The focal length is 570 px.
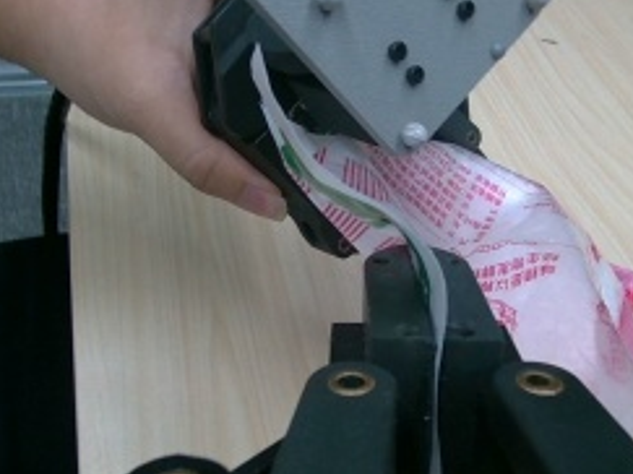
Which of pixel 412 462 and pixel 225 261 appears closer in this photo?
pixel 412 462

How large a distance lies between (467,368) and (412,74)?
0.246 ft

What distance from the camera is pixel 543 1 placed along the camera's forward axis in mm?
139

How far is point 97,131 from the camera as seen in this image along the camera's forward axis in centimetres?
36.5

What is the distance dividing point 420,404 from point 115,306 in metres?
0.244

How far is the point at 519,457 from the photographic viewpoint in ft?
0.202

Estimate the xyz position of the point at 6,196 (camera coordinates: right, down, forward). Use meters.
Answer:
(-0.573, -0.074, 1.099)

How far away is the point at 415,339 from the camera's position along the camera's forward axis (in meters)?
0.079

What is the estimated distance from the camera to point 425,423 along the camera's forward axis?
0.263 ft

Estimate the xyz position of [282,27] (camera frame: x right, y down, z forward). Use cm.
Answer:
(-0.6, -4.1, 11.2)

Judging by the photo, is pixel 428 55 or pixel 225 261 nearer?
pixel 428 55

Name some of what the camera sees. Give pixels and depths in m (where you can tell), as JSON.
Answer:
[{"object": "thin white strip", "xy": [433, 324], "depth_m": 0.083}, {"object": "bag", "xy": [540, 269]}]

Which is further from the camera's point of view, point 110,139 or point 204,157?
point 110,139

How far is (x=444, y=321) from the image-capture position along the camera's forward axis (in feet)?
0.268

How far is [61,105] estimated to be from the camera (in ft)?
1.205

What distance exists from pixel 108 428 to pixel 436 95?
0.692ft

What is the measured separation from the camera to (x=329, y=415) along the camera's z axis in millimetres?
66
